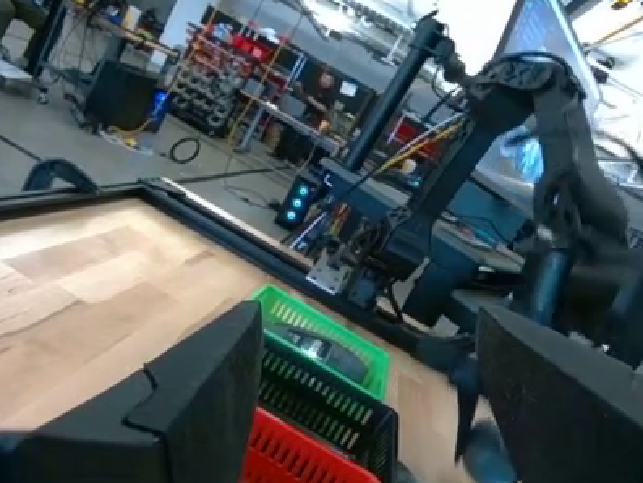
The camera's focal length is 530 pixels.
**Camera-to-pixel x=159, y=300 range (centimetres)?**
Looks like 54.9 cm.

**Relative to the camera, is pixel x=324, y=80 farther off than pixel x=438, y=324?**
Yes.

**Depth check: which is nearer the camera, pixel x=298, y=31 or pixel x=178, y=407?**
Going with pixel x=178, y=407.

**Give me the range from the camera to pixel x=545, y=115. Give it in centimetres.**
Roughly 54.4 cm from the viewpoint.

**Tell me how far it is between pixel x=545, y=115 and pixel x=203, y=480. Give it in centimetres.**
Roughly 56.0 cm.

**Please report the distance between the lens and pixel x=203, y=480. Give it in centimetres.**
Close to 7.0 cm.

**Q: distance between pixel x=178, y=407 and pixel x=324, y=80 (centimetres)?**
That's roughly 474.1 cm.

